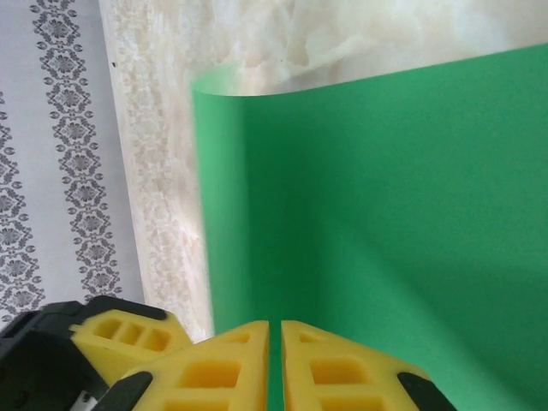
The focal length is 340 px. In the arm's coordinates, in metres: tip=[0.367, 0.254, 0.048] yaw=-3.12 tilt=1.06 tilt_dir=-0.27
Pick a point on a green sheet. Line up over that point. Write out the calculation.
Green sheet: pixel (375, 207)
Going straight down, the gripper lands at: (375, 302)
Offset right in the picture ~ 0.000 m
Offset up in the picture ~ 0.032 m
Picture right, in the arm's axes = (cos(yaw), sin(yaw)) = (cos(-3.12), sin(-3.12)) = (-1.000, -0.022)
Picture up, in the arm's axes = (-sin(yaw), cos(yaw)) = (0.022, -1.000)
Move = offset right * picture right + offset up * picture up = 0.000 * (-1.000, -0.022) + 0.032 * (0.022, -1.000) = (0.001, -0.032) m
New position = tip + move = (0.367, 0.254) + (0.001, -0.032) = (0.368, 0.222) m
Distance to move = sqrt(0.001**2 + (-0.032)**2) = 0.032 m
Lined up already (within 0.02 m)? 0.032 >= 0.02, so no
